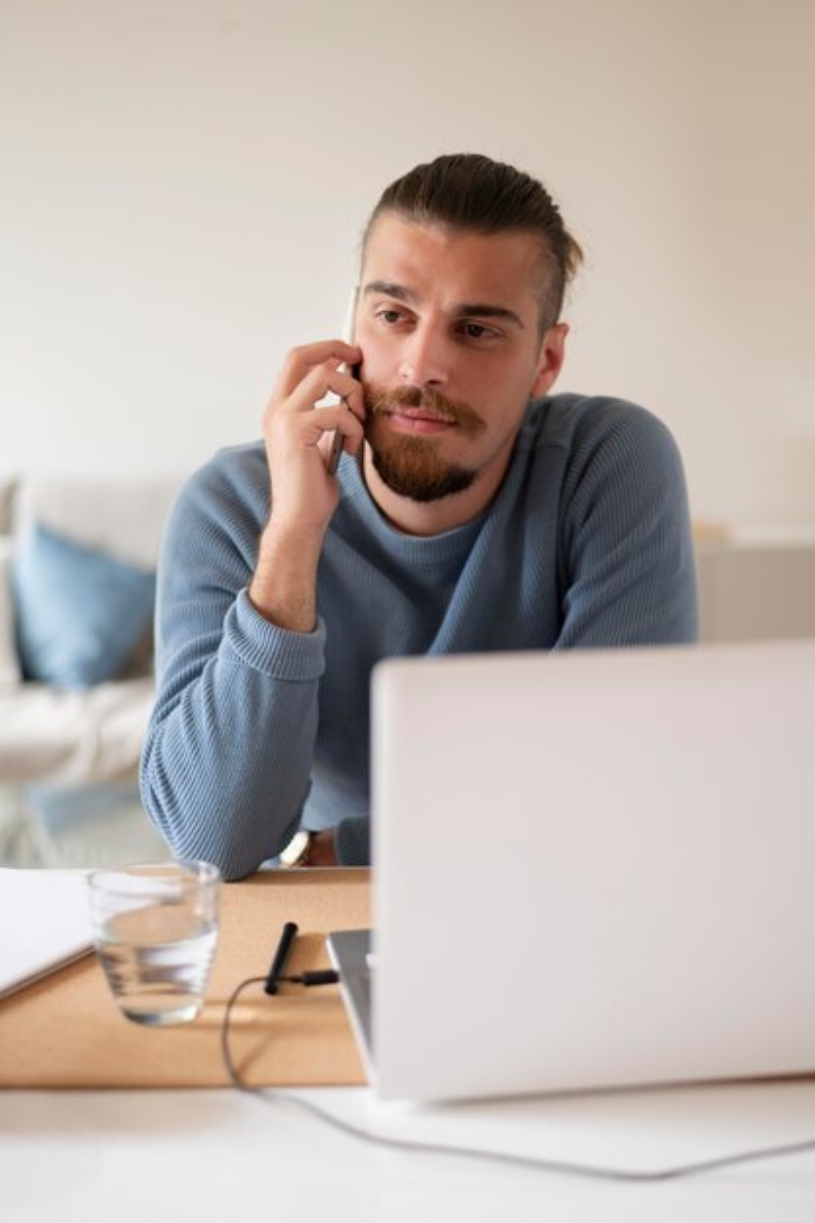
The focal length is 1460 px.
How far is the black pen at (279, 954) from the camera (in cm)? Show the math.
Opposite edges: (294, 922), (268, 995)
Real size across the line of sight ≈ 5.4 cm
Size in the image = √((294 − 268)² + (995 − 922)²) = 77 px
Distance = focal length × real size / size in the image = 1460 × 5.4 / 77 = 102.4 cm
